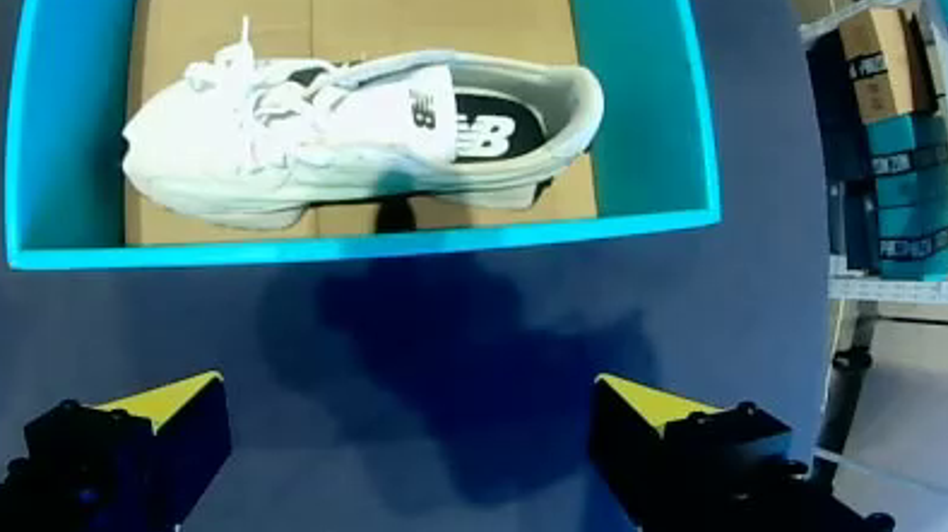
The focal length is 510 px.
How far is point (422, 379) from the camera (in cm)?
35.0
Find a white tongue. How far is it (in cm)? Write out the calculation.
Location: (407, 111)
Edges: (330, 114), (455, 114)
Apparent size = 455 − 330 = 125 px
Real size ≈ 6.5 cm
Distance from the camera = focal length × real size ÷ apparent size = 510 × 6.5 ÷ 125 = 26.5 cm
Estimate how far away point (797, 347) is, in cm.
40.1
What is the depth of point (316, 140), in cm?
25.6
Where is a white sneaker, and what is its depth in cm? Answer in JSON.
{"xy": [246, 143], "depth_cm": 26.0}
